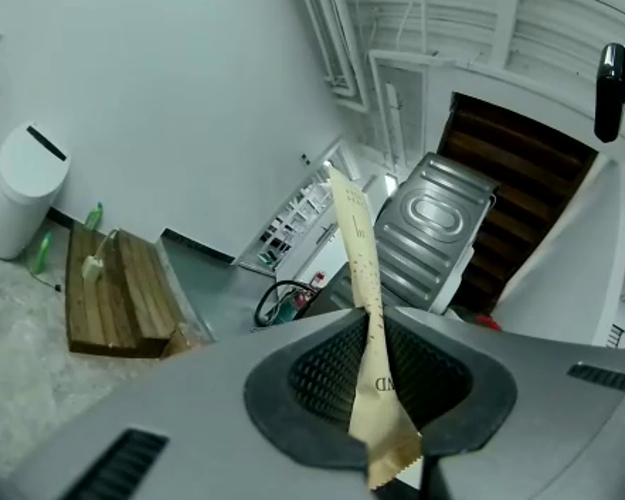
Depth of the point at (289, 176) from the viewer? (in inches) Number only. 98.3
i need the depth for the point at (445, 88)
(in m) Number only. 1.164
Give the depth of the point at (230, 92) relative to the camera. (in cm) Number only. 148.1
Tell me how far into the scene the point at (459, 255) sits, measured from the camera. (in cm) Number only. 91.3
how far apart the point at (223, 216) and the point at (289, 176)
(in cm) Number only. 87.8
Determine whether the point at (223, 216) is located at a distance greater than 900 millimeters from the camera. Yes.
